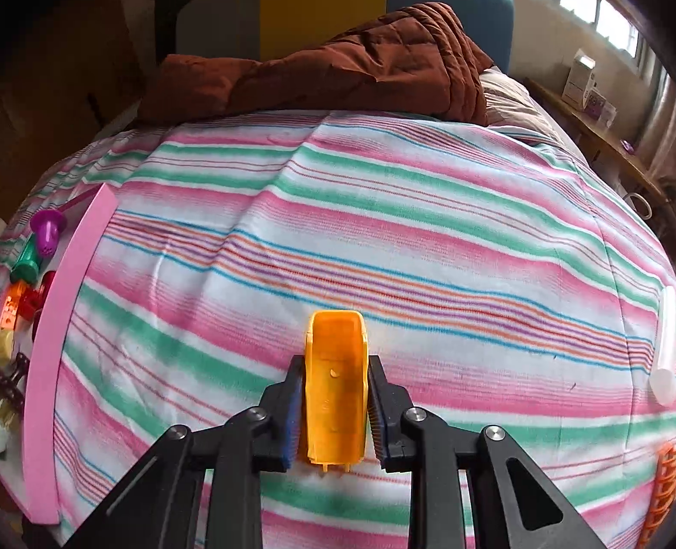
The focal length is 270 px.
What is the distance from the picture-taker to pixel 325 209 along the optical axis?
0.580ft

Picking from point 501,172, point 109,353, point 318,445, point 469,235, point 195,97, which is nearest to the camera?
point 318,445

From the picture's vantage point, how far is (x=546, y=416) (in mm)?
101

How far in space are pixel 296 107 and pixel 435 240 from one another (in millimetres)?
228

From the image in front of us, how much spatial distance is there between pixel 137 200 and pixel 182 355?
17.4cm

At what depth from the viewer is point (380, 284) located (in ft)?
0.485

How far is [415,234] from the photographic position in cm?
16.8

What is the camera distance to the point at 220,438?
6.4 cm

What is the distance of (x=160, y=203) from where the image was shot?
189 millimetres

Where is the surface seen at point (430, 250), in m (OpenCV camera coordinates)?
(0.059, -0.016, 0.161)

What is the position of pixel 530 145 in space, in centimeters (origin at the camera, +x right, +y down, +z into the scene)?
(26.5, -18.5, 26.4)

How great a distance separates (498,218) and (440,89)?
189 mm

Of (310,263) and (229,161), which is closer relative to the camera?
(310,263)

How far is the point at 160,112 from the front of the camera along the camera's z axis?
26.2cm

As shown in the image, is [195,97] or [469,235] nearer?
[469,235]

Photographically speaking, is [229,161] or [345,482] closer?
[345,482]

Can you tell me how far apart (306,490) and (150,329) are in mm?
124

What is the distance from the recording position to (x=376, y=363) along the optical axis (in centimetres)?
10.8

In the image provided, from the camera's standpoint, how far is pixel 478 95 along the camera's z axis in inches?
10.26

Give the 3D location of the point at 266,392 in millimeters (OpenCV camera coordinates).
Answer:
(-26, 43, 88)

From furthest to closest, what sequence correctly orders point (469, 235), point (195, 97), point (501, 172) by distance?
point (195, 97) → point (501, 172) → point (469, 235)

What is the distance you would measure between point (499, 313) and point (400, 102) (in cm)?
24.8

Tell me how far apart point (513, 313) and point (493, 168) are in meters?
0.155
